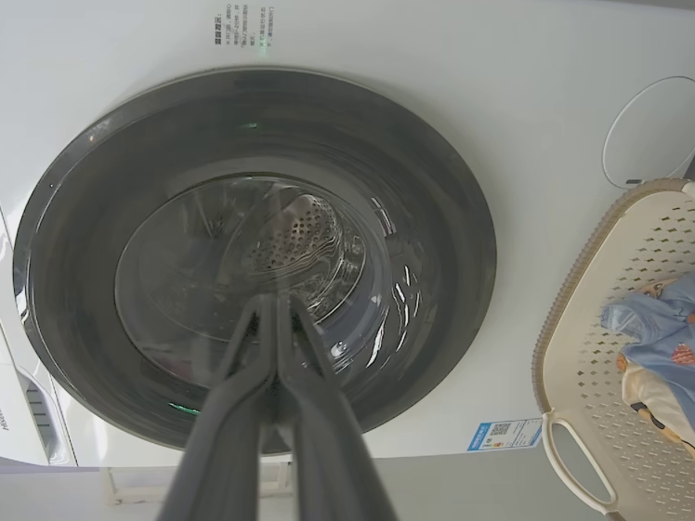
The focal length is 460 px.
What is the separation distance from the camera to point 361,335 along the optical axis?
57.0 cm

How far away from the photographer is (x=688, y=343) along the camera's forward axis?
45.7cm

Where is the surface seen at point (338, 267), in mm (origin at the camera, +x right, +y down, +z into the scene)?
(-13, 8, 541)

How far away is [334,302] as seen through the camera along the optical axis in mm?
568

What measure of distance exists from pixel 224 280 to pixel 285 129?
21.3cm

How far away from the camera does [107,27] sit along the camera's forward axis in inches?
13.03

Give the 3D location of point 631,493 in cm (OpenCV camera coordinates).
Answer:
(26.7, 22.2, 47.6)

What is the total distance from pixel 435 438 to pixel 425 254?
0.334 m

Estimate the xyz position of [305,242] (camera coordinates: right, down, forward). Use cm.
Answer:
(-4.9, -2.0, 51.2)

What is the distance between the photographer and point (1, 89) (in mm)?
332

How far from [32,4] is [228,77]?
16.0 centimetres

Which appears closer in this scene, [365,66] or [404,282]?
[365,66]

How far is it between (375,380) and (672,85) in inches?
16.18

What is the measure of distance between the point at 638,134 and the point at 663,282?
0.149 meters

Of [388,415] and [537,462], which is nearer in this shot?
[388,415]

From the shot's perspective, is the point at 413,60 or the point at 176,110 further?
the point at 413,60

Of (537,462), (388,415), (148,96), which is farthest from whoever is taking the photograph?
(537,462)

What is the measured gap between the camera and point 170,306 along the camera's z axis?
0.502 meters

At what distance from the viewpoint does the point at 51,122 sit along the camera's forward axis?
0.353m

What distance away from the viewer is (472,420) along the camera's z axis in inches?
26.39

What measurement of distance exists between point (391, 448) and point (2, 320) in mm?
530

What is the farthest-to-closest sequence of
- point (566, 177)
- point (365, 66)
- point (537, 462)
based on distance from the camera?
point (537, 462) → point (566, 177) → point (365, 66)

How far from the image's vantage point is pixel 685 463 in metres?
0.507
